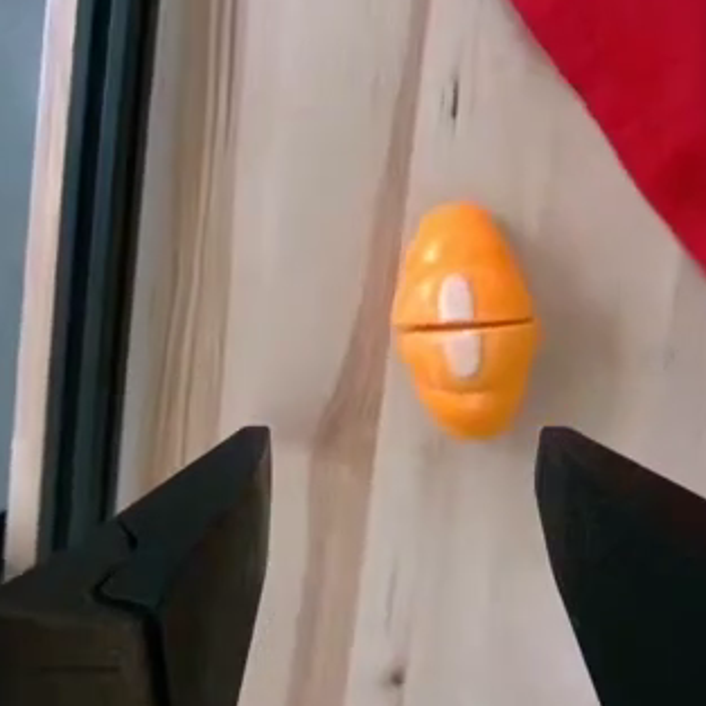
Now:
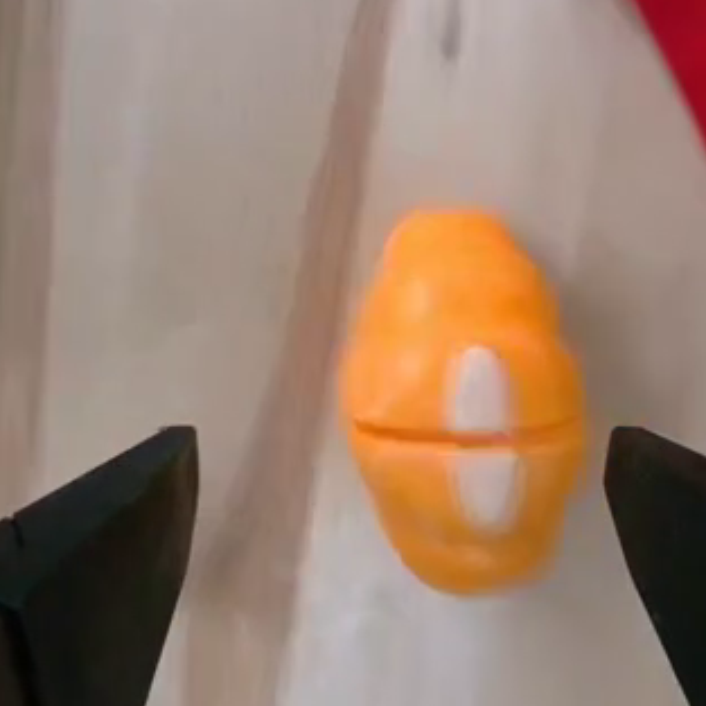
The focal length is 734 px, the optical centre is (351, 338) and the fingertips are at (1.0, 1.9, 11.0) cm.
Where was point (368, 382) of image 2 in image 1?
[402, 302]
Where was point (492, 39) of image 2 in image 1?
[478, 104]
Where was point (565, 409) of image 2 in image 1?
[513, 311]
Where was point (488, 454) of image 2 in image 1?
[464, 334]
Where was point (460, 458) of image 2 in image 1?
[447, 338]
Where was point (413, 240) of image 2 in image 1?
[431, 223]
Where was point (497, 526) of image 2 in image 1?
[474, 377]
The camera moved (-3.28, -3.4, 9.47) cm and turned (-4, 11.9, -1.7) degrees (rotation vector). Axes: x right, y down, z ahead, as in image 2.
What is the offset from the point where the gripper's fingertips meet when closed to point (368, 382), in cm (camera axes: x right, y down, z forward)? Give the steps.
Match in image 1: (402, 302)
Lens distortion: small
With the camera's turn undone = (402, 302) rotated by (4, -11.9, 1.7) degrees = (250, 249)
Shift in y = 249 - 382 = -133 px
Pixels from centre = 249 - 338 = -89 px
Depth = (focal length * move down - pixels from centre * move ahead) / shift = (734 * (-3.4) - (-89) * 9.47) / (-133) = (-2495.6 - (-842.83)) / (-133) = -1652.77 / (-133) = 12.4 cm
Right of the camera = (x - centre x) * depth / focal length = (368 - 351) * 12.4 / 734 = 0.3 cm
Down from the camera = (y - centre y) * depth / focal length = (382 - 338) * 12.4 / 734 = 0.7 cm
From the fingertips = (right, down, depth) - fingertips = (0.3, 0.7, 12.4) - (1.0, 1.9, 11.0) = (-0.7, -1.2, 1.4) cm
Between the fingers? no
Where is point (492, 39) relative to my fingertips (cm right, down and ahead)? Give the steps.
Match in image 1: (478, 104)
Lens distortion: small
With the camera's turn undone = (478, 104) rotated by (4, -11.9, 1.7) degrees = (333, 52)
Shift in x = 333 - 492 = -159 px
Pixels from centre = 333 - 351 = -18 px
Depth = (focal length * move right - pixels from centre * move ahead) / shift = (734 * (-3.28) - (-18) * 9.47) / (-159) = (-2407.52 - (-170.46)) / (-159) = -2237.06 / (-159) = 14.1 cm
Right of the camera = (x - centre x) * depth / focal length = (492 - 351) * 14.1 / 734 = 2.7 cm
Down from the camera = (y - centre y) * depth / focal length = (39 - 338) * 14.1 / 734 = -5.7 cm
From the fingertips = (right, down, depth) - fingertips = (2.7, -5.7, 14.1) - (1.0, 1.9, 11.0) = (1.7, -7.6, 3.1) cm
Between the fingers? no
